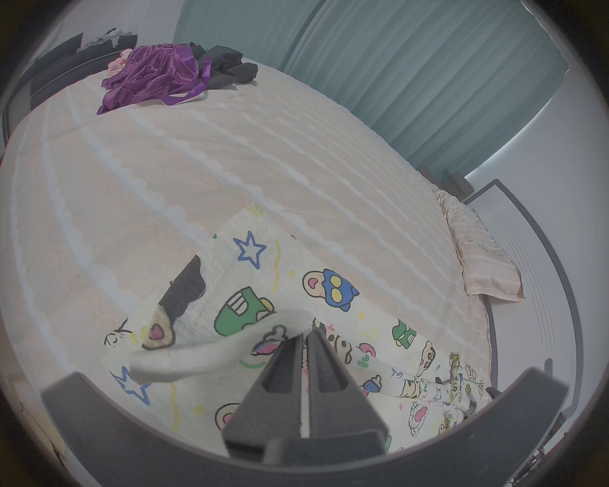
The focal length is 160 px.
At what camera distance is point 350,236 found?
21.4 centimetres

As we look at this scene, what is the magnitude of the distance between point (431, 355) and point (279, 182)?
32.3 centimetres

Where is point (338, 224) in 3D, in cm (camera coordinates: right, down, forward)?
(4.6, -2.4, 21.3)

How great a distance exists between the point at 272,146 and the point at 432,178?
5.095 ft

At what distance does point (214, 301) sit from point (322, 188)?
0.204m

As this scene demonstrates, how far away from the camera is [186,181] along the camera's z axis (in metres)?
0.139

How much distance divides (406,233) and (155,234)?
394 millimetres

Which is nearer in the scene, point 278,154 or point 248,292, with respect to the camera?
point 248,292

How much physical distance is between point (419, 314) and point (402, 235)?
0.155 metres

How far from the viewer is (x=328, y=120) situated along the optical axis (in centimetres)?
47.6

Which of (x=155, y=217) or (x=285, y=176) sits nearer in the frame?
(x=155, y=217)

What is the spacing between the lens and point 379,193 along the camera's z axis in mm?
341

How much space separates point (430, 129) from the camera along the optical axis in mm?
920

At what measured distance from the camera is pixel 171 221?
0.382ft

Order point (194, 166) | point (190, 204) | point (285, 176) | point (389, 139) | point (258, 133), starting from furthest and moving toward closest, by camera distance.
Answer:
point (389, 139) → point (258, 133) → point (285, 176) → point (194, 166) → point (190, 204)

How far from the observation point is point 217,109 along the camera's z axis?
0.225m

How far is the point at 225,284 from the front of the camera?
0.106m

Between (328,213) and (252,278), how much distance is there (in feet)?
0.448

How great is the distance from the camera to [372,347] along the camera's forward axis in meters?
0.143

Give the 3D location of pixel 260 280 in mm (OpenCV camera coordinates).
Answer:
(-32, 28, 121)

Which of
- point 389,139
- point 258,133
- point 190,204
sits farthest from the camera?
point 389,139

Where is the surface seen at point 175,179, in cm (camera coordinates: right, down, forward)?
(-13.0, -6.4, 13.4)

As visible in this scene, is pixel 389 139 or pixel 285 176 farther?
pixel 389 139
